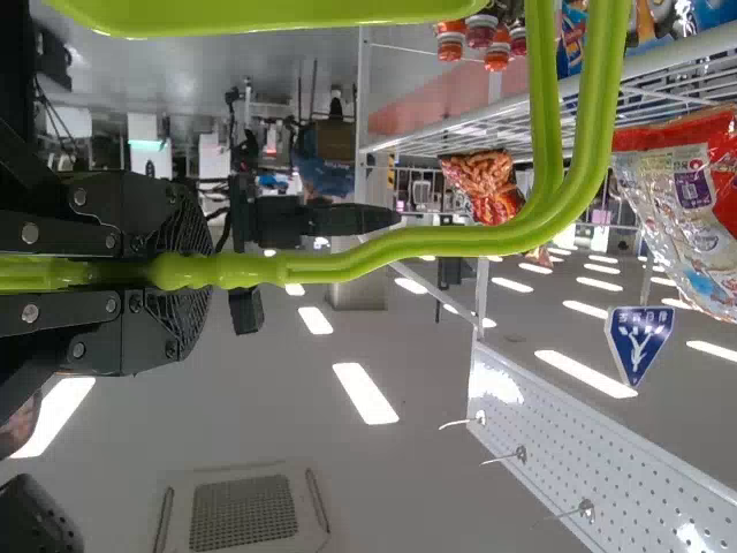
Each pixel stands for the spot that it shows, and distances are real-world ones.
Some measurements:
What distance is there between pixel (184, 264) and pixel (341, 263)? Roughly is fine. Answer in a sentence. Between pixel (184, 264) and pixel (341, 263), the distance is 5 cm.
Need depth of pixel (341, 263) from the camera. Roughly is fine. Answer in a sentence. Pixel (341, 263) sits 15 cm from the camera.
Tell me how far into the scene pixel (516, 235) sits, measured from the camera. Roughly is fine. Answer in a sentence. The z-distance from the camera to pixel (516, 235) is 15 cm.
Depth of pixel (184, 264) from the viewer? Roughly is fine. Answer in a sentence. From the look of it, pixel (184, 264) is 14 cm from the camera.
